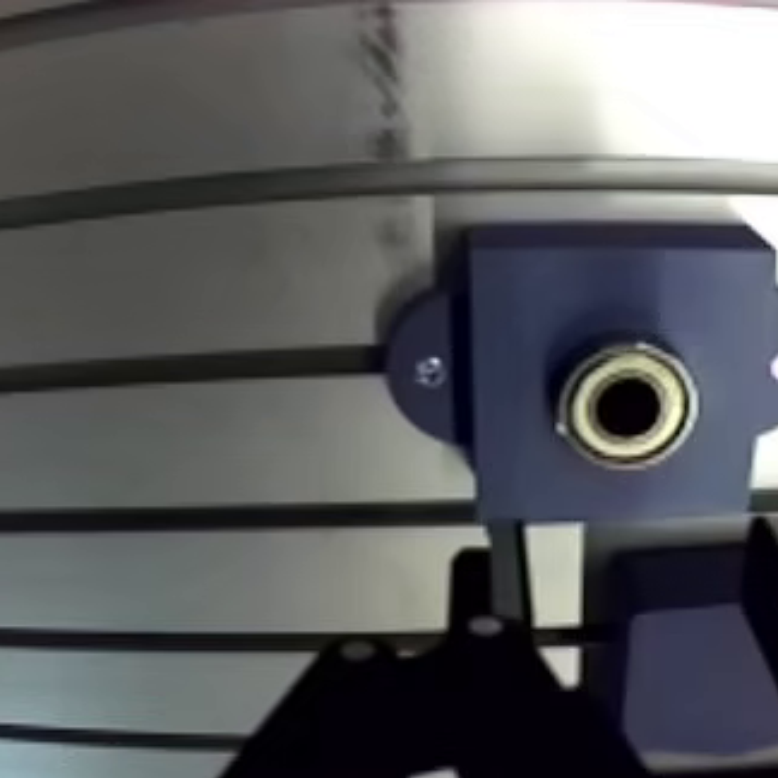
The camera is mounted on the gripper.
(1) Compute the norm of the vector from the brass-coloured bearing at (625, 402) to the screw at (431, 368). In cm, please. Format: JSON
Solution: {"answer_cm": 5.2}
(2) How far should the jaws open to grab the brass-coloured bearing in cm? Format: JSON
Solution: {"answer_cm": 3.5}
